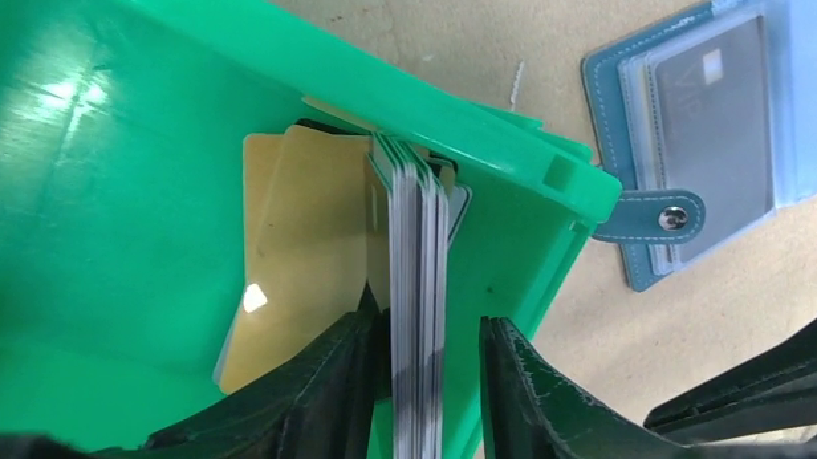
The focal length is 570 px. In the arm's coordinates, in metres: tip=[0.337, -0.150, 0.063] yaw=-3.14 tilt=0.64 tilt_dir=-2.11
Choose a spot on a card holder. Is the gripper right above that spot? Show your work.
Card holder: at (740, 94)
Spot straight below the gripper: (378, 261)
Offset right in the image ~ 0.140 m
Offset up in the image ~ 0.055 m
Image right, in the arm's axes = (cos(yaw), sin(yaw)) = (cos(-3.14), sin(-3.14)) = (-1.000, -0.002)
Image up, in the arm's axes = (-sin(yaw), cos(yaw)) = (0.002, -1.000)
Move = offset right * image right + offset up * image up = 0.140 * (-1.000, -0.002) + 0.055 * (0.002, -1.000) = (-0.140, -0.055) m
Target = tip + move = (0.337, -0.150) + (-0.140, -0.055) = (0.197, -0.205) m
Distance to move = sqrt((-0.140)**2 + (-0.055)**2) = 0.150 m
Lined up (within 0.02 m)? 0.150 >= 0.02, so no
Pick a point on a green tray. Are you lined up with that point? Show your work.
Green tray: at (92, 65)
Spot straight below the gripper: (378, 261)
Offset right in the image ~ -0.074 m
Offset up in the image ~ 0.064 m
Image right, in the arm's axes = (cos(yaw), sin(yaw)) = (cos(-3.14), sin(-3.14)) = (-1.000, -0.002)
Image up, in the arm's axes = (-sin(yaw), cos(yaw)) = (0.002, -1.000)
Move = offset right * image right + offset up * image up = -0.074 * (-1.000, -0.002) + 0.064 * (0.002, -1.000) = (0.074, -0.064) m
Target = tip + move = (0.337, -0.150) + (0.074, -0.064) = (0.411, -0.214) m
Distance to move = sqrt(0.074**2 + (-0.064)**2) = 0.098 m
Lined up (within 0.02 m)? 0.098 >= 0.02, so no
